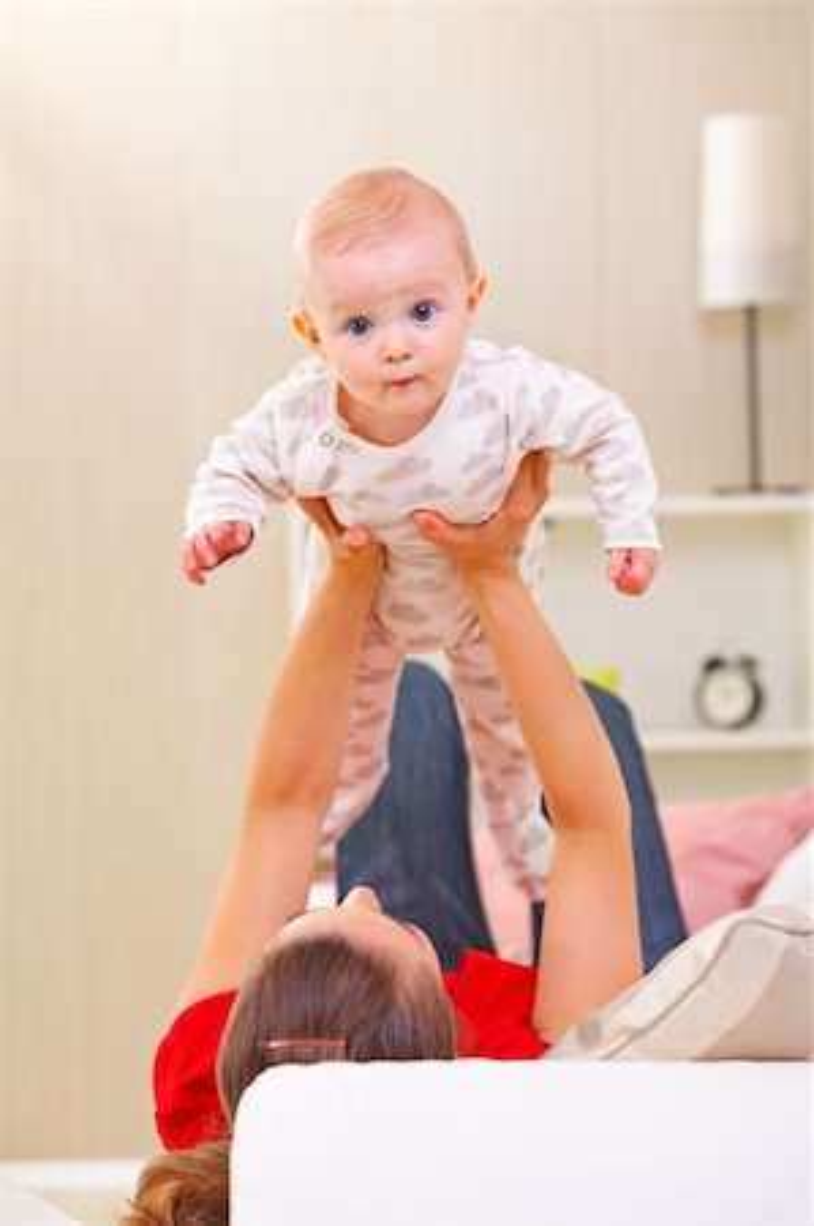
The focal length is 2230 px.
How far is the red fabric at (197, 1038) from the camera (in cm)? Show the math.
Edges: (151, 1085), (534, 985)
Physical size ~ 31.7 cm
Size in pixels = sqrt((534 - 151)**2 + (1085 - 985)**2) = 396 px
Distance from the camera = focal length * physical size / size in pixels = 2230 * 31.7 / 396 = 178.5 cm
